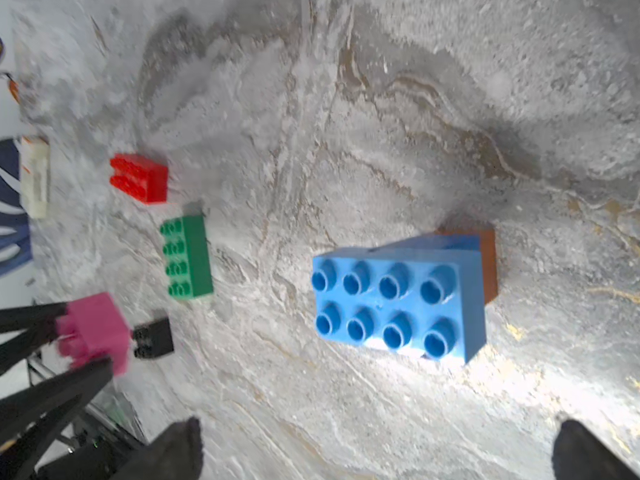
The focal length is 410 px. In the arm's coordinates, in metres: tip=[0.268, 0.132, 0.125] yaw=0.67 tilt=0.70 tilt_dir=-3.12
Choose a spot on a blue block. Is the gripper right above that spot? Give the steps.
Blue block: pixel (401, 294)
Where the gripper would land: (522, 314)
Offset right in the image ~ -0.018 m
Offset up in the image ~ 0.023 m
Image right, in the arm's axes = (cos(yaw), sin(yaw)) = (cos(0.67), sin(0.67)) = (0.784, 0.621)
Image up, in the arm's axes = (-sin(yaw), cos(yaw)) = (-0.621, 0.784)
Move = offset right * image right + offset up * image up = -0.018 * (0.784, 0.621) + 0.023 * (-0.621, 0.784) = (-0.028, 0.007) m
New position = tip + move = (0.268, 0.132) + (-0.028, 0.007) = (0.240, 0.139) m
Distance to move = sqrt((-0.028)**2 + 0.007**2) = 0.029 m
Lined up (within 0.02 m)? 0.029 >= 0.02, so no
